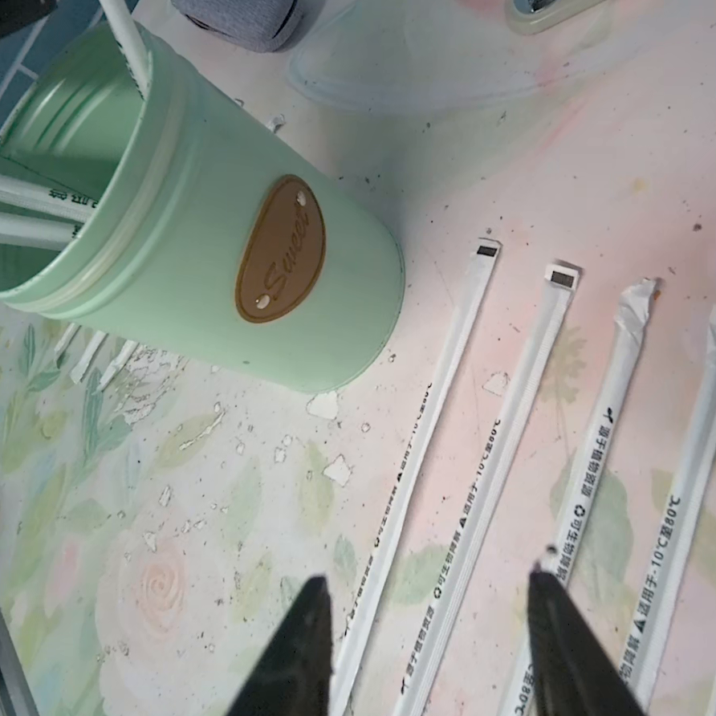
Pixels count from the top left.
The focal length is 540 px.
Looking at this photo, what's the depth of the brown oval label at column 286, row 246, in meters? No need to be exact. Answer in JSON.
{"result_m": 0.22}
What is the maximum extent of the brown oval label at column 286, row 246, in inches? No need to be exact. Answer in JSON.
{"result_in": 2}
